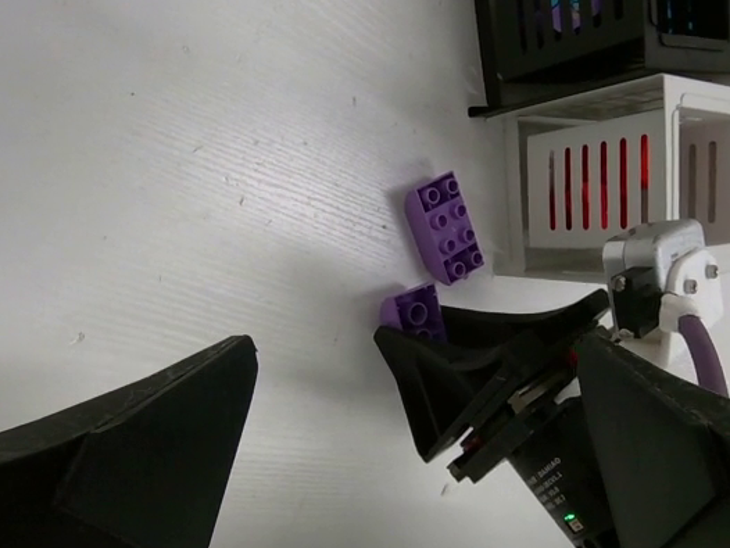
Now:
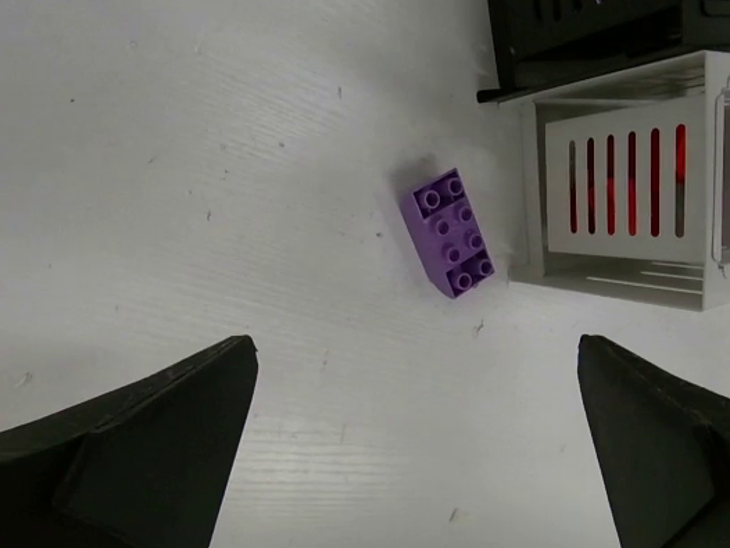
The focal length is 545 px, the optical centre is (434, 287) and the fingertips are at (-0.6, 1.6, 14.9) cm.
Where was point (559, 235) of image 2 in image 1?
[540, 232]
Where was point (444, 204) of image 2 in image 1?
[443, 201]
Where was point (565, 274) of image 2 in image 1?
[543, 269]
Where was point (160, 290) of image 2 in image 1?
[198, 265]
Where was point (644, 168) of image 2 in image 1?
[614, 173]
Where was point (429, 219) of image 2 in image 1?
[430, 213]
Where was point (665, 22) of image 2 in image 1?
[627, 53]
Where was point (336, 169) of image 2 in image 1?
[350, 167]
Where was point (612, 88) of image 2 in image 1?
[582, 107]
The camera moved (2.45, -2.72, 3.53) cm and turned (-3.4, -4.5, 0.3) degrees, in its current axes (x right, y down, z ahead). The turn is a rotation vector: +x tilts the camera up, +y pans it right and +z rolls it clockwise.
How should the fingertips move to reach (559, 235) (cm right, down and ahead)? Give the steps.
Match in image 1: (540, 232)
Lens distortion: small
Corrected for the turn = (540, 232) rotated by (3.4, 4.5, -0.3) degrees = (586, 197)
Shift in y = 197 - 235 = -38 px
Pixels from centre = 197 - 287 = -90 px
Depth = (focal length * move down - pixels from centre * move ahead) / shift = (545 * (-2.72) - (-90) * 3.53) / (-38) = (-1482.4 - (-317.7)) / (-38) = -1164.7 / (-38) = 30.7 cm
Right of the camera = (x - centre x) * depth / focal length = (559 - 434) * 30.7 / 545 = 7.0 cm
Down from the camera = (y - centre y) * depth / focal length = (235 - 287) * 30.7 / 545 = -2.9 cm
Offset = (right, down, depth) - fingertips = (7.0, -2.9, 30.7) - (-0.6, 1.6, 14.9) = (7.6, -4.5, 15.8) cm
If I closed now, would that point be between the fingertips? no
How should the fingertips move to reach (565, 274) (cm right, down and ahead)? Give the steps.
Match in image 1: (543, 269)
Lens distortion: small
Corrected for the turn = (543, 269) rotated by (3.4, 4.5, -0.3) degrees = (589, 235)
Shift in y = 235 - 274 = -39 px
Pixels from centre = 235 - 287 = -52 px
Depth = (focal length * move down - pixels from centre * move ahead) / shift = (545 * (-2.72) - (-52) * 3.53) / (-39) = (-1482.4 - (-183.56)) / (-39) = -1298.84 / (-39) = 33.3 cm
Right of the camera = (x - centre x) * depth / focal length = (565 - 434) * 33.3 / 545 = 8.0 cm
Down from the camera = (y - centre y) * depth / focal length = (274 - 287) * 33.3 / 545 = -0.8 cm
Offset = (right, down, depth) - fingertips = (8.0, -0.8, 33.3) - (-0.6, 1.6, 14.9) = (8.6, -2.4, 18.4) cm
If I closed now, would that point be between the fingertips? no
